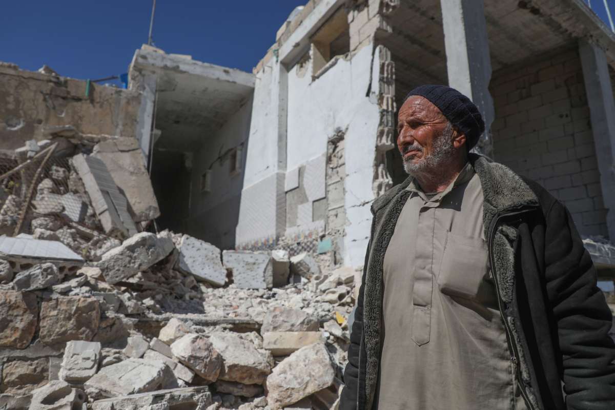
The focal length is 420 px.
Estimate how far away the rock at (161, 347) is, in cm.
357.8
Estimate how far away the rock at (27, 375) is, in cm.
320.7
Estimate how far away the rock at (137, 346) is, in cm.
356.2
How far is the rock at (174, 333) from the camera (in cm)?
381.1
